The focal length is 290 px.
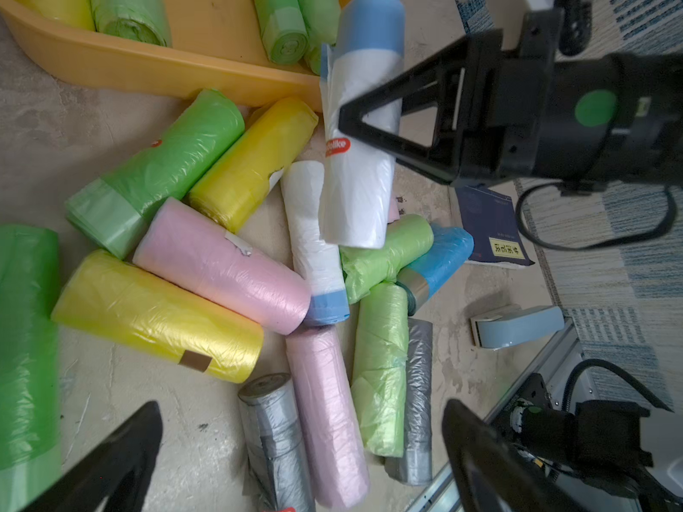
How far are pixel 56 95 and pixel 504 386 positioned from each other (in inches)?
24.15

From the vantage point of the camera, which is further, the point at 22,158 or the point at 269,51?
the point at 269,51

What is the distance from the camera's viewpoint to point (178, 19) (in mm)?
236

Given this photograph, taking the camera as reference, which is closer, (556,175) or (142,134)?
(556,175)

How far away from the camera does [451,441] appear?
9.7cm

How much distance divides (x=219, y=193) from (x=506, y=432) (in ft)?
1.593

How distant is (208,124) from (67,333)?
0.561 feet

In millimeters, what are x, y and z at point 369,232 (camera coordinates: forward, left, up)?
(187, -16, 15)

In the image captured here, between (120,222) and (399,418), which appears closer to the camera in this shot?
(120,222)

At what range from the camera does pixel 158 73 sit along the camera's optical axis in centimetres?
18.7

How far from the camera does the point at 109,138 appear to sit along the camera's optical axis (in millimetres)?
201

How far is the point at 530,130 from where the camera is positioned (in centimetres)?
14.6

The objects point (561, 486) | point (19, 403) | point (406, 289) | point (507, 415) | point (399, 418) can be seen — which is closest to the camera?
point (19, 403)

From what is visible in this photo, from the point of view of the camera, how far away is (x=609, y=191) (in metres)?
0.579

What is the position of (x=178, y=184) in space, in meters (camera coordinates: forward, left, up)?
(0.196, 0.121, 0.049)

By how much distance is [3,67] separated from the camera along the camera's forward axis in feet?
0.546

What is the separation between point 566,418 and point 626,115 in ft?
1.333

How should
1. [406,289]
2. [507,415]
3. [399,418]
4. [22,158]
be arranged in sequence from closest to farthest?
[22,158], [399,418], [406,289], [507,415]

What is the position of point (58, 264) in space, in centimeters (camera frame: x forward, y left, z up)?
(15.8, 17.8, -0.5)

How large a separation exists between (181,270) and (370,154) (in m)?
0.145

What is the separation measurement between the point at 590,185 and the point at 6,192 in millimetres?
346

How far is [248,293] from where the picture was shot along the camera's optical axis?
206mm

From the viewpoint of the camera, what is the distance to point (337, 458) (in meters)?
0.235
